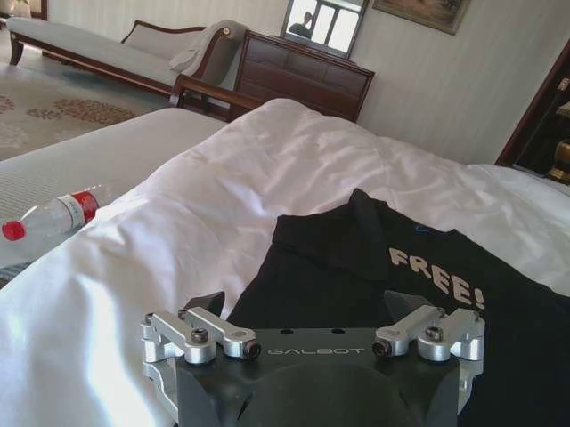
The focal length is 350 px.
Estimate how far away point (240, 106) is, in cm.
179.4
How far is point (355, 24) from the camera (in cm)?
326.2
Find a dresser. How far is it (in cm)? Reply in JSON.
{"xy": [278, 67], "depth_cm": 306.8}
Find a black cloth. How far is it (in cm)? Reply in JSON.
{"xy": [329, 267], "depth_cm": 48.9}
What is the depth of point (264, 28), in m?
3.401
